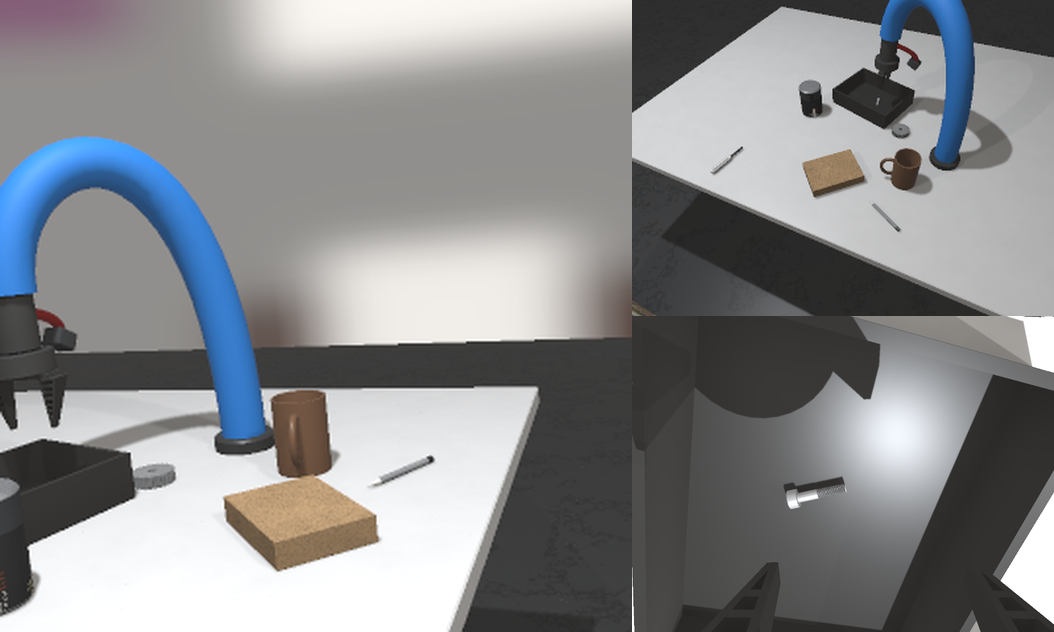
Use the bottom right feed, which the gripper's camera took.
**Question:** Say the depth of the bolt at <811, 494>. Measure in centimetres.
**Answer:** I'd say 19.8cm.

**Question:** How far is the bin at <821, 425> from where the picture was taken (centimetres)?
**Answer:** Its depth is about 18.8cm.

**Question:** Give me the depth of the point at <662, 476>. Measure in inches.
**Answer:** 6.1in or so.

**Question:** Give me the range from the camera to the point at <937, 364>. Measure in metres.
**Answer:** I'd say 0.176m.

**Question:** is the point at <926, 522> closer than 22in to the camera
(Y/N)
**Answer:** Y

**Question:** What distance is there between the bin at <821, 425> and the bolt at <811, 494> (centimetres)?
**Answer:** 4.2cm

